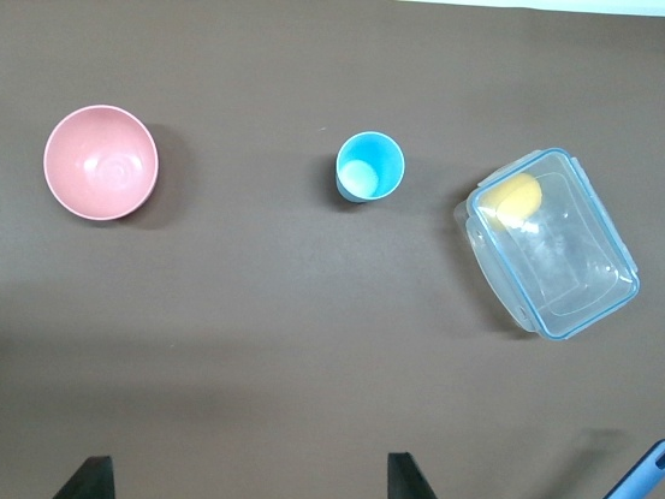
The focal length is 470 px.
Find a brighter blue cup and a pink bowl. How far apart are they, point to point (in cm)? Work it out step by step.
Brighter blue cup: at (369, 161), depth ≈ 58.3 cm
Pink bowl: at (100, 162), depth ≈ 57.5 cm
Offset across the image ≈ 33.5 cm
Depth offset = 58.3 − 57.5 = 0.8 cm
Straight-line distance = √(offset across the image² + depth offset²) = √(33.5² + 0.8²) = 33.5 cm
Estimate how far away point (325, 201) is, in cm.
59.8
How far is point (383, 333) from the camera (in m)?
0.60
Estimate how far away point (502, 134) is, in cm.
59.8
